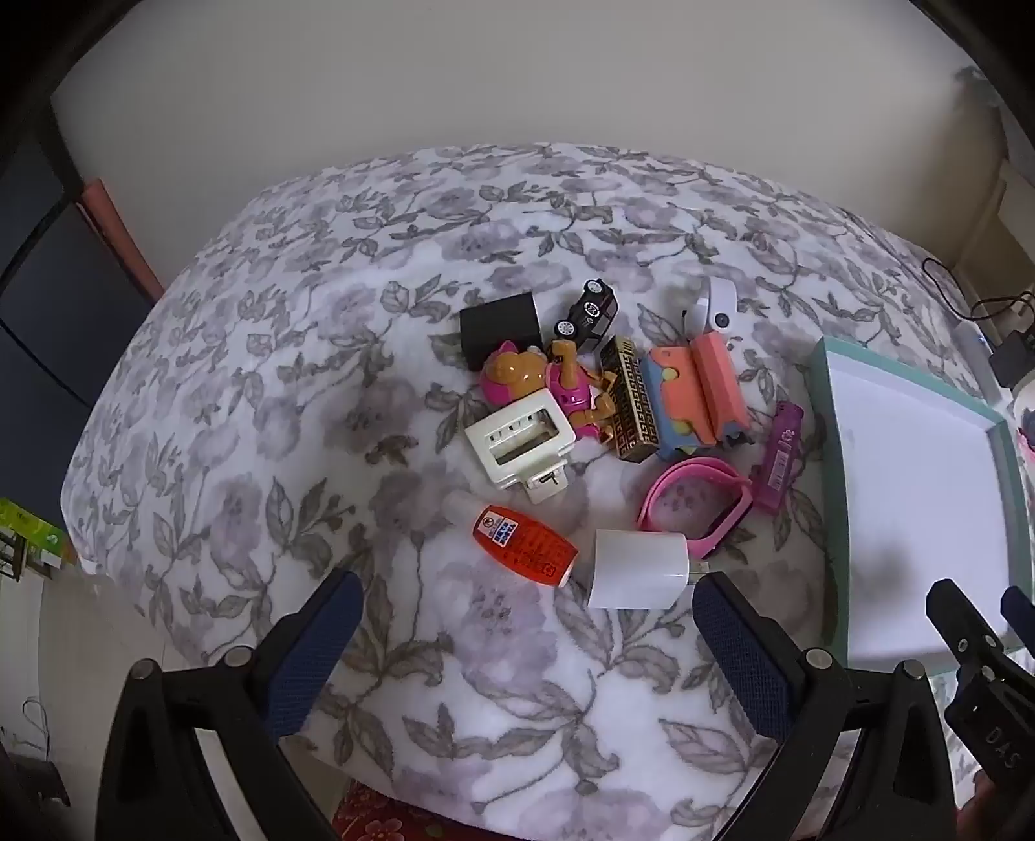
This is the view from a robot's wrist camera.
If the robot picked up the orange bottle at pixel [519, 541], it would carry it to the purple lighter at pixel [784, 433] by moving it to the right in the frame.
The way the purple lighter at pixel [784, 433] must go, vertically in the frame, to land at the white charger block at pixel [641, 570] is down.
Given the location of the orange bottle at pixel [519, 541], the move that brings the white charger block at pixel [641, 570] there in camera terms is 5 centimetres to the left, 1 centimetre up and 3 centimetres forward.
